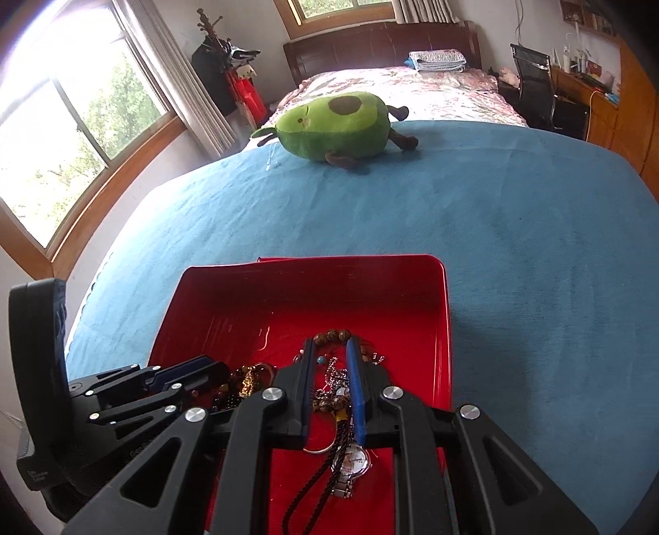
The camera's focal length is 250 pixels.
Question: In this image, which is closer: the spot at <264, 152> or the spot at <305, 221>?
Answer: the spot at <305, 221>

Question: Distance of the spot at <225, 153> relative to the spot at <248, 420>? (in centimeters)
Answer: 212.0 cm

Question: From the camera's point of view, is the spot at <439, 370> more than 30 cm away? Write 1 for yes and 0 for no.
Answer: 0

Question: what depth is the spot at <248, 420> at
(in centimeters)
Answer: 6.3 cm

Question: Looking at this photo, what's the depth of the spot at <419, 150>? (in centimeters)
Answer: 34.1 cm

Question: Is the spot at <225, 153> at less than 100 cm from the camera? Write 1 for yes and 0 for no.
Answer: 0

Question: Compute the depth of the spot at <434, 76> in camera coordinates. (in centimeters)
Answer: 131.3 cm

